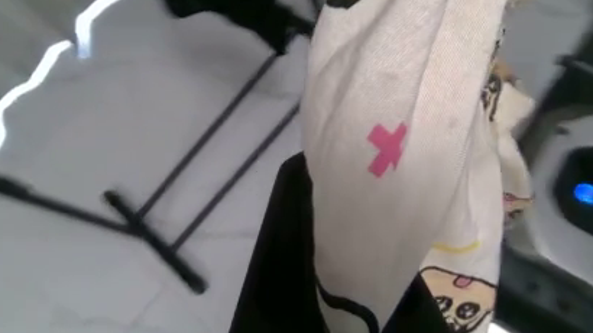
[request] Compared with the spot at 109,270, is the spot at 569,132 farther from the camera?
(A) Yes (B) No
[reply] (B)
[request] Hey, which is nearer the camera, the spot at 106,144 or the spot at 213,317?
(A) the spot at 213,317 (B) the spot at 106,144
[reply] (A)
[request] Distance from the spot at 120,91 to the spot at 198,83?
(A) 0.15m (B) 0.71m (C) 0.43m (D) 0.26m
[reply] (D)
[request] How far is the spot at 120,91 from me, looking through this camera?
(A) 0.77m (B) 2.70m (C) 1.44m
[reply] (C)
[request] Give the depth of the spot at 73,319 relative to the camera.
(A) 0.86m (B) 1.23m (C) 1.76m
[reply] (B)
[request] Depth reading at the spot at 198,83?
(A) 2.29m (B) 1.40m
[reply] (B)
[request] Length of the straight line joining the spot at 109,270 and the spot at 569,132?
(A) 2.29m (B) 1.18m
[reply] (B)
